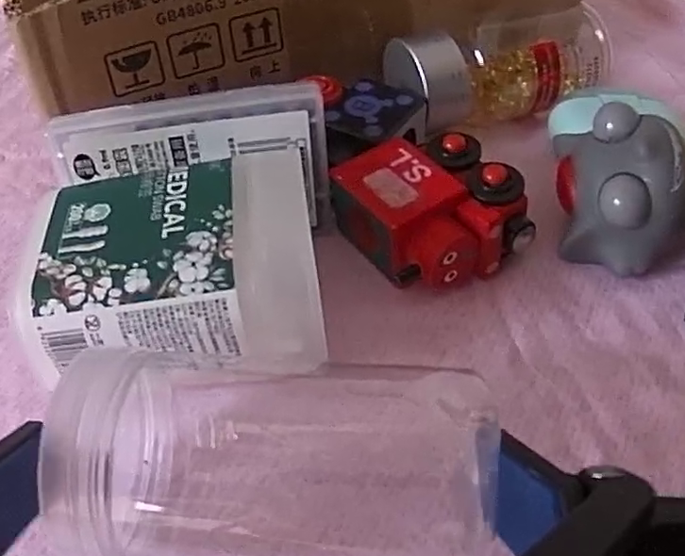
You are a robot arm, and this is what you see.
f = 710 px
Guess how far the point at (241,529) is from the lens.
About 12 cm.
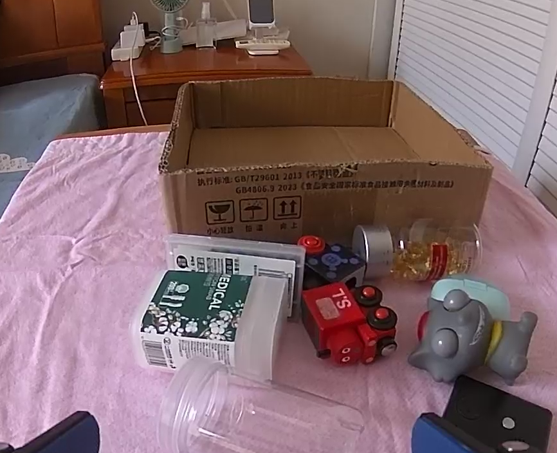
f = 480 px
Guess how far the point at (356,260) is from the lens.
About 33 cm.
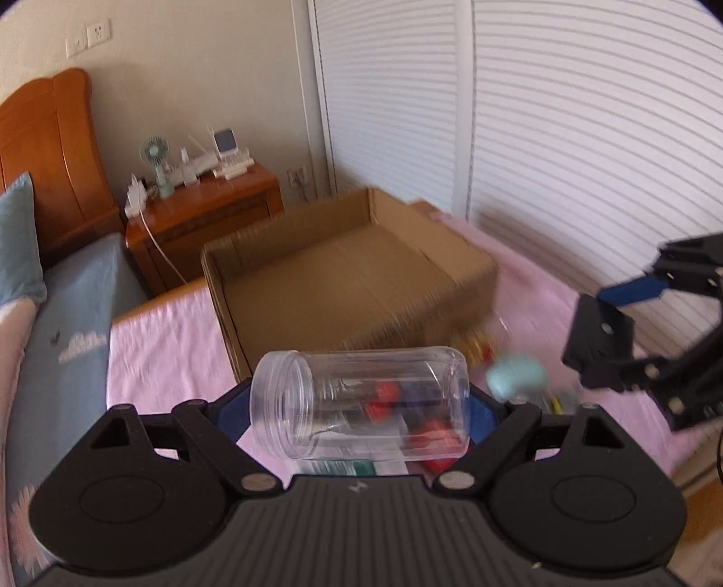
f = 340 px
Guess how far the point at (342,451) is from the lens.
About 13 cm.
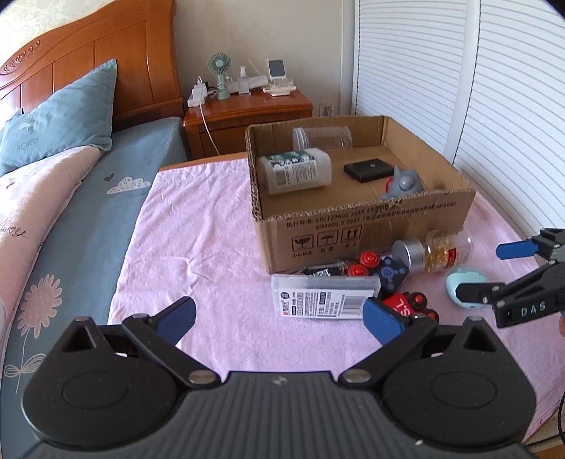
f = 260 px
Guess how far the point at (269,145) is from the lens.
About 42 cm.
